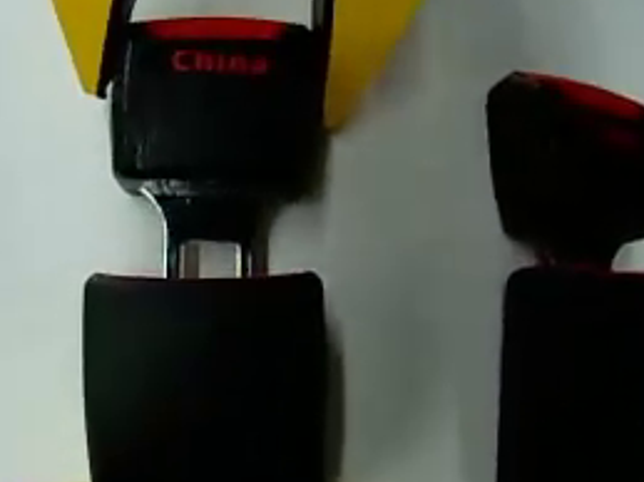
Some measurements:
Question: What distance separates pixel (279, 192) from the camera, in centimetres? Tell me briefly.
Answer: The estimated depth of pixel (279, 192) from the camera is 12.3 centimeters.

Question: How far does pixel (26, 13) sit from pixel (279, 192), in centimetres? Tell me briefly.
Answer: Measured point to point, pixel (279, 192) and pixel (26, 13) are 10.1 centimeters apart.

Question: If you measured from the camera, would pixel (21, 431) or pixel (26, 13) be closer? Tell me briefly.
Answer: Of pixel (26, 13) and pixel (21, 431), the one nearer the lens is pixel (21, 431).

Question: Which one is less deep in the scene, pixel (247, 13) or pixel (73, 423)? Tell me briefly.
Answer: For pixel (247, 13) versus pixel (73, 423), closer to the camera is pixel (73, 423).

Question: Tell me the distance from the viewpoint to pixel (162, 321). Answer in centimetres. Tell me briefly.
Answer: Pixel (162, 321) is at a depth of 9.5 centimeters.

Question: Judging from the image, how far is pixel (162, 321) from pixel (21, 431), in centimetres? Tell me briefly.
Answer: Pixel (21, 431) lies at a distance from pixel (162, 321) of about 6.1 centimeters.

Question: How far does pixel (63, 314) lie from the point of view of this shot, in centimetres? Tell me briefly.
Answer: Relative to the camera, pixel (63, 314) sits at a depth of 12.2 centimeters.

